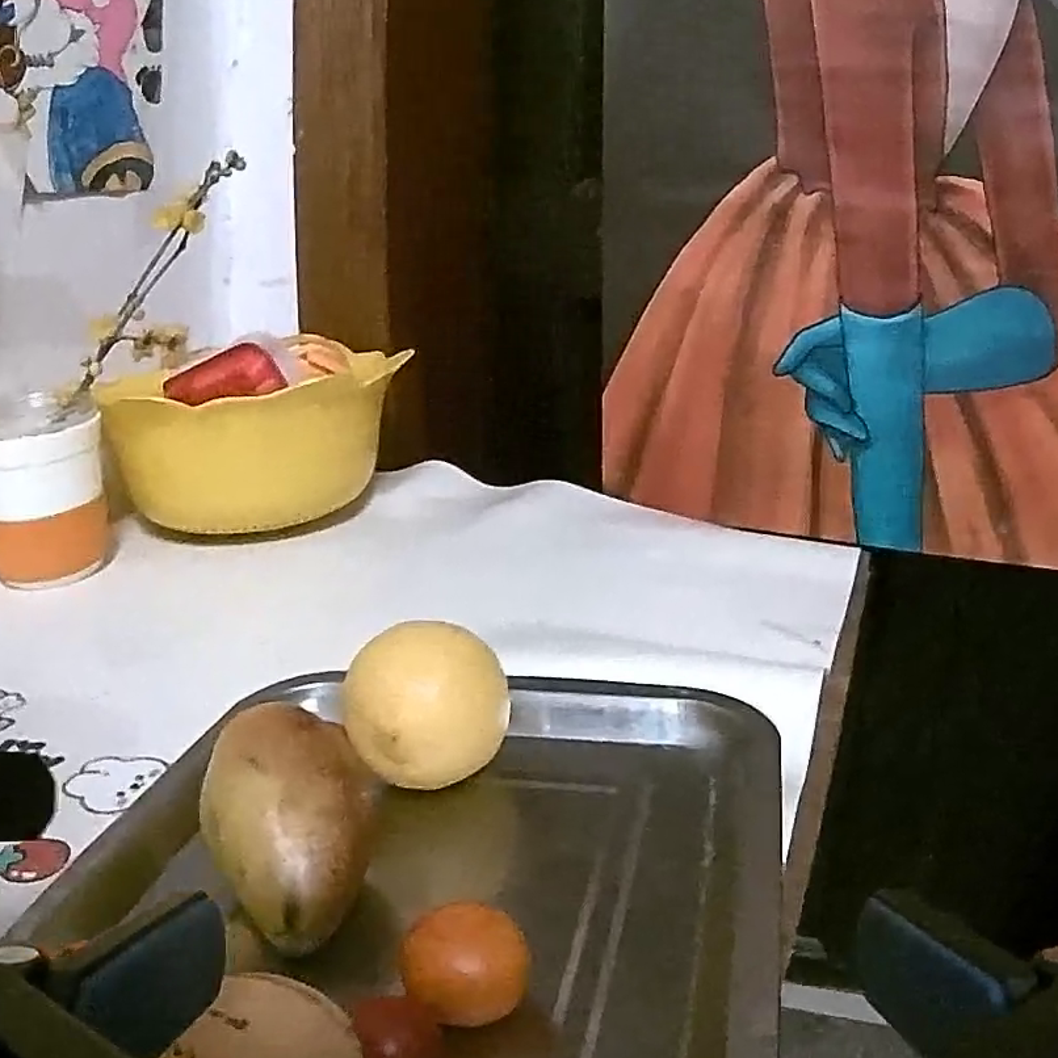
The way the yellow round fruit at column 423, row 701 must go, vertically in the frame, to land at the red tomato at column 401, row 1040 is down.
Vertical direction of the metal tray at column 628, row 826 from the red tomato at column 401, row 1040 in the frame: up
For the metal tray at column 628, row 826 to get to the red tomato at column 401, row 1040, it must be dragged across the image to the left.
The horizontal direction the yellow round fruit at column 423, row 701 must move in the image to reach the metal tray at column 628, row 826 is right.
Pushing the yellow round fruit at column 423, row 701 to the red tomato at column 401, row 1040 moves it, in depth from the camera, closer
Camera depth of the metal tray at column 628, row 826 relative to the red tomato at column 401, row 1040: farther.
